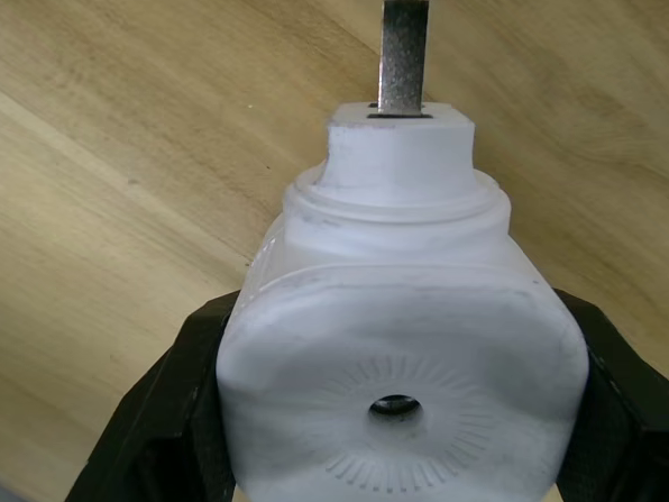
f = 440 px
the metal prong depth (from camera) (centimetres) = 7
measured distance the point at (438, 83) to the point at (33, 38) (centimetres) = 9
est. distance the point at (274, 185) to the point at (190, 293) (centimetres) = 3
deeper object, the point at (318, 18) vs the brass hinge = not found
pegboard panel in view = no
